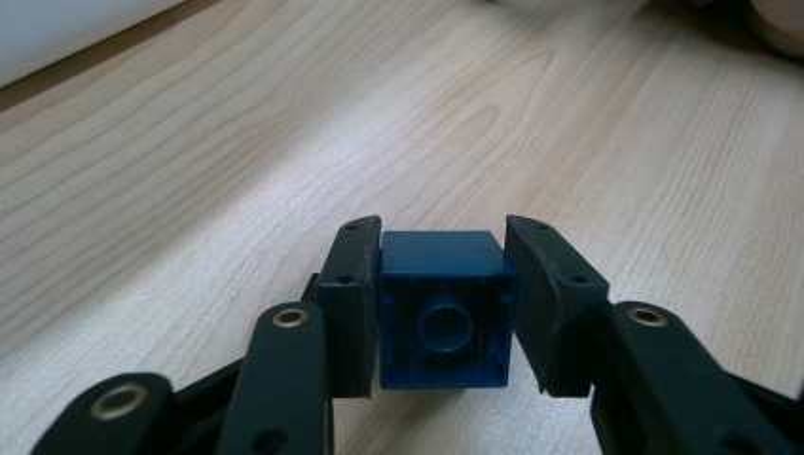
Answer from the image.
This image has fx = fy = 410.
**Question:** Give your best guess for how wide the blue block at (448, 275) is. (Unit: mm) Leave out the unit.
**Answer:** 27

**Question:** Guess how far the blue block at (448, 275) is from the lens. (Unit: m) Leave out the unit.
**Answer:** 0.082

